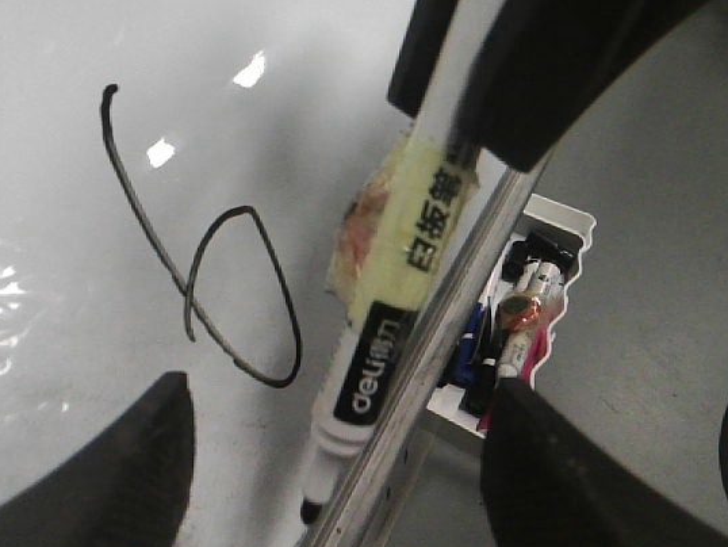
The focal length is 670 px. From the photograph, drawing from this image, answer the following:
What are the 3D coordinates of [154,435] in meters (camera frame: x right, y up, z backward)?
(-0.028, -0.021, -0.089)

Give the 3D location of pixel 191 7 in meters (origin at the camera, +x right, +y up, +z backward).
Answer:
(-0.053, 0.082, -0.200)

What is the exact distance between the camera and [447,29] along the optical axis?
146 mm

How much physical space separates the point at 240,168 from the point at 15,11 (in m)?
0.073

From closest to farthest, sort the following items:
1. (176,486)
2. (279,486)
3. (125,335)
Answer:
(176,486)
(125,335)
(279,486)

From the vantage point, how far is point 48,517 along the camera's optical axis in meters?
0.070

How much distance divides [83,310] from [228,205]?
5.3 centimetres

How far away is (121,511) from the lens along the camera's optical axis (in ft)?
0.254

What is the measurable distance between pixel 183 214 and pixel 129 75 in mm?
42

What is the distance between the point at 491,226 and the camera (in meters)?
0.324

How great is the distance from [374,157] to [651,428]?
1.097 metres

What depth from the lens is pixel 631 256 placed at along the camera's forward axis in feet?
4.649

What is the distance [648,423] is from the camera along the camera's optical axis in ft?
3.905

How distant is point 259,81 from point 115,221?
2.76 inches

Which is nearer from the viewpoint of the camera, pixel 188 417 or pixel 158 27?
pixel 188 417

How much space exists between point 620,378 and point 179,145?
1.189 meters

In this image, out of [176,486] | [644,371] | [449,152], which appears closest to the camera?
[176,486]

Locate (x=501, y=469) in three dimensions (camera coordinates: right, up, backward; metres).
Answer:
(0.021, -0.030, -0.106)

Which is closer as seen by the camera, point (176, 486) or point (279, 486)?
point (176, 486)

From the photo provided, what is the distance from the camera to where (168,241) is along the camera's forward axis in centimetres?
18.5

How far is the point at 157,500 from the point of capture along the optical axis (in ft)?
0.300

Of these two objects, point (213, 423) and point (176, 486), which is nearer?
point (176, 486)

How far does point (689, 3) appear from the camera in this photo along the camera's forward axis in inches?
4.94
